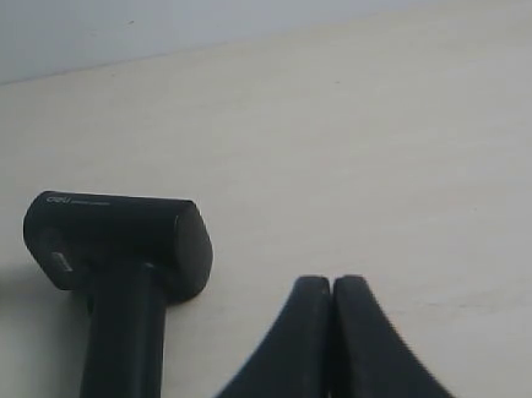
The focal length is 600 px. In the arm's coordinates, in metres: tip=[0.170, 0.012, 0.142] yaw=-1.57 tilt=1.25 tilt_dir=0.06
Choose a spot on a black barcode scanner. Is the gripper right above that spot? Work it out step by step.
Black barcode scanner: at (137, 252)
Where the gripper would land: below the image
Gap right in the image ≈ -0.127 m
Gap up in the image ≈ 0.154 m
Image right, in the arm's axes = (cos(yaw), sin(yaw)) = (cos(-1.57), sin(-1.57)) = (0.001, -1.000)
Image up, in the arm's axes = (-sin(yaw), cos(yaw)) = (1.000, 0.001)
Move = gap right × image right + gap up × image up = -0.127 × (0.001, -1.000) + 0.154 × (1.000, 0.001) = (0.154, 0.127) m
Target = tip + move = (0.170, 0.012) + (0.154, 0.127) = (0.324, 0.139) m
Length of the move = √(0.154² + 0.127²) = 0.200 m
Lined up (within 0.02 m)? 0.200 ≥ 0.02, so no
